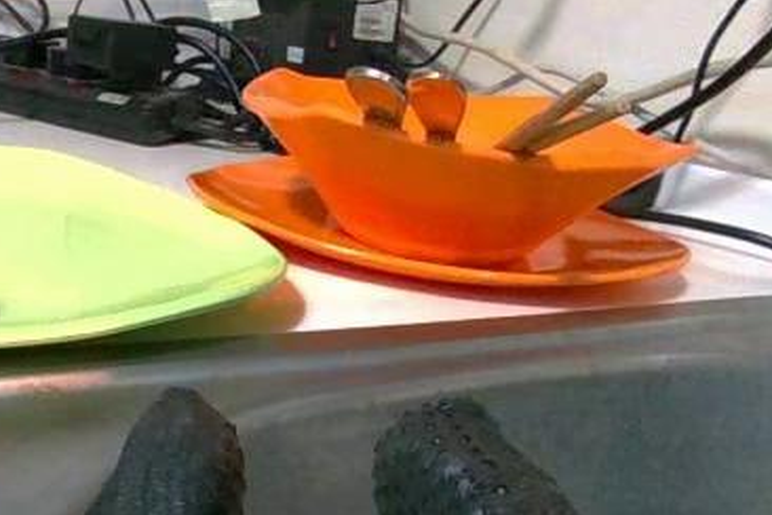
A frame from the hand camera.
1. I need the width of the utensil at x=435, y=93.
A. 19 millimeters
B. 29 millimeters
A.
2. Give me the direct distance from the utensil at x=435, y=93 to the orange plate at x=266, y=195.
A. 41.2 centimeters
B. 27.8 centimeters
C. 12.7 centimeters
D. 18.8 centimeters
C.
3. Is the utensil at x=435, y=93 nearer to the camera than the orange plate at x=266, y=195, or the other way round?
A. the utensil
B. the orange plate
A.
